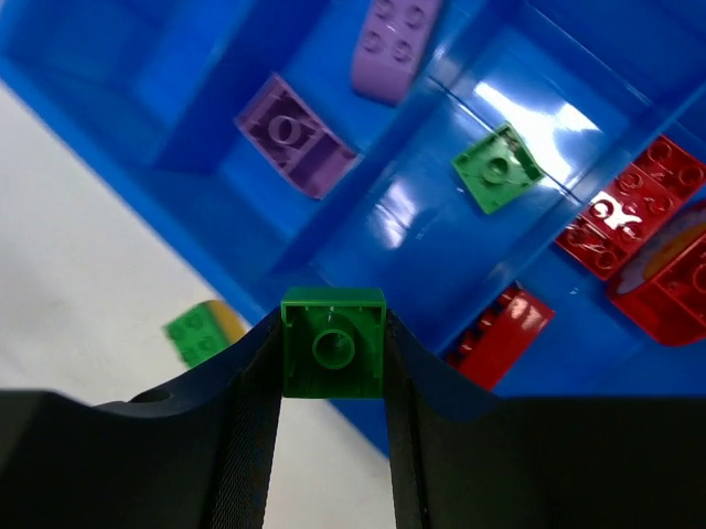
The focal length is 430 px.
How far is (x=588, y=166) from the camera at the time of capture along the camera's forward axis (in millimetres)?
212

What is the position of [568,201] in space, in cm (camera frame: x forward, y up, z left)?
(20.0, 3.3, -10.1)

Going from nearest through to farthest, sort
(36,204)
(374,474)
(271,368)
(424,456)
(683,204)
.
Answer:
(424,456) → (271,368) → (683,204) → (374,474) → (36,204)

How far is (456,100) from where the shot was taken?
0.225 metres

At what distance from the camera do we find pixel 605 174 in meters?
0.174

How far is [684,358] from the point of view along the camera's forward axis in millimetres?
186

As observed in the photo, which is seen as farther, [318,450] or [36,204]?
[36,204]

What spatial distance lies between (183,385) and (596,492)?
0.242 feet

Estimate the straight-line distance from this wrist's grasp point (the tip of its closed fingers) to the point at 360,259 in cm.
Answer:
10.5

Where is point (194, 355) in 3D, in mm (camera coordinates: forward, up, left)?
(263, -51, 97)

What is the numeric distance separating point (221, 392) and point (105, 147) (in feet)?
0.564

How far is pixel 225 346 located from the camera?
25.9 cm

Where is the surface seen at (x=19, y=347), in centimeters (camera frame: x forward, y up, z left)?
(34.2, -6.1, 26.7)

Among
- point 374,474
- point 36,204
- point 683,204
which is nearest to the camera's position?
point 683,204

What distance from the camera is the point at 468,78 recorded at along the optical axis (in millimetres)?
221

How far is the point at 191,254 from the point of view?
7.38 inches

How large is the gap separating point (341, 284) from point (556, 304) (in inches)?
4.65

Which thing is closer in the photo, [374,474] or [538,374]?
[538,374]

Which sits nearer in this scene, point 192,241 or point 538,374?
point 192,241

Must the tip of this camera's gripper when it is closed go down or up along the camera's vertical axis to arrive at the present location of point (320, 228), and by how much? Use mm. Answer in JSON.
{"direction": "up", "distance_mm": 39}

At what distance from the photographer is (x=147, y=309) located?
0.303 m

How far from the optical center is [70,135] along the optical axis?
19.7 cm

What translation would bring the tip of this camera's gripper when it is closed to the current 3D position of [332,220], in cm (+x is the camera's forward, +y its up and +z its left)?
(8.5, 4.4, 0.5)

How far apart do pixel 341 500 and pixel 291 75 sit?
0.877 feet

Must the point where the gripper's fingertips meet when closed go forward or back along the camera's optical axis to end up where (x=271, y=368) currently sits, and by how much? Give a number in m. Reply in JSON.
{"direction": "back", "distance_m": 0.033}

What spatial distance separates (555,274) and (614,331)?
41 millimetres

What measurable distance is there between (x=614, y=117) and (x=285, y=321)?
18.7cm
